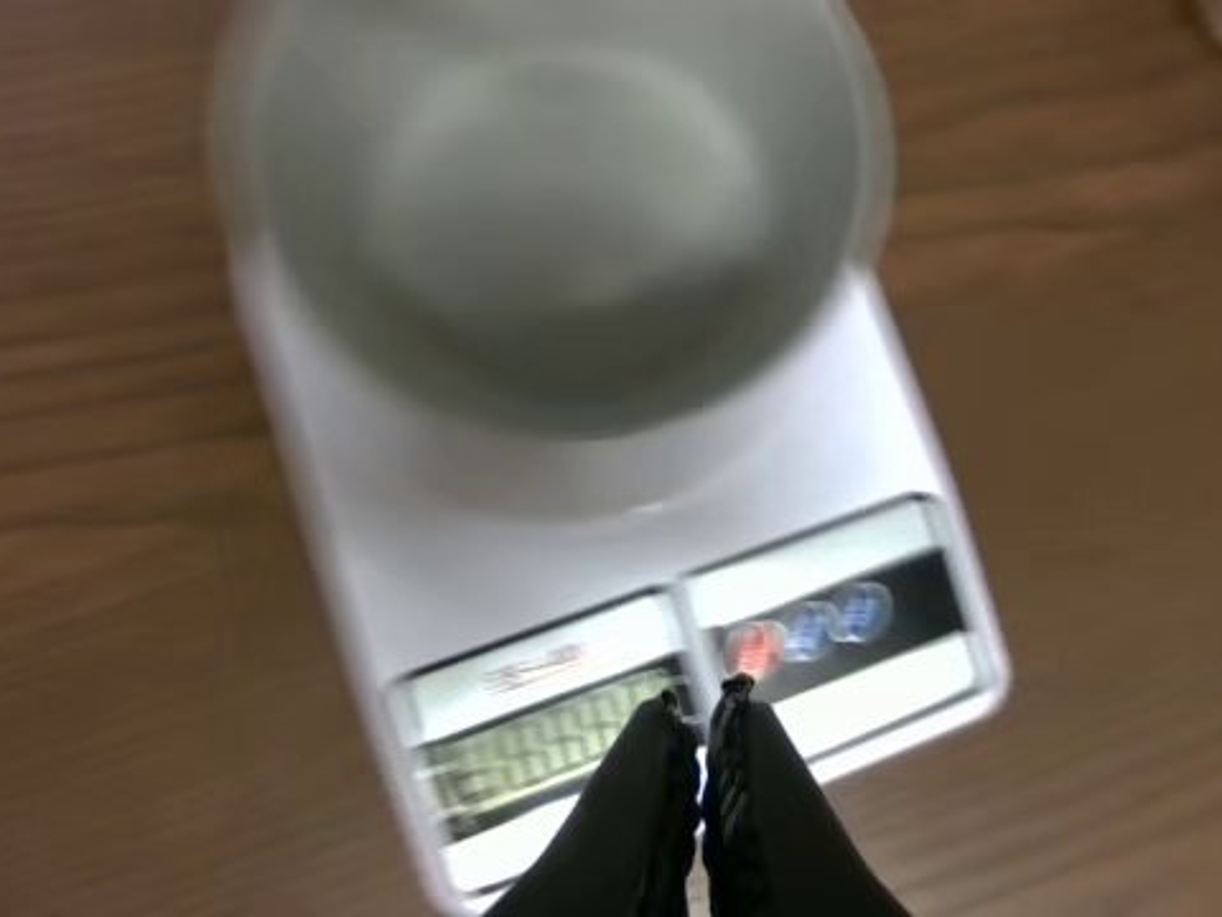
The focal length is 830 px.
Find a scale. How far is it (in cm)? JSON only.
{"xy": [563, 576], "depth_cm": 20.0}
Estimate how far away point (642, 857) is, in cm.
6.3
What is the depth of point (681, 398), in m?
0.16
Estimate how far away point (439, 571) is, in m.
0.20
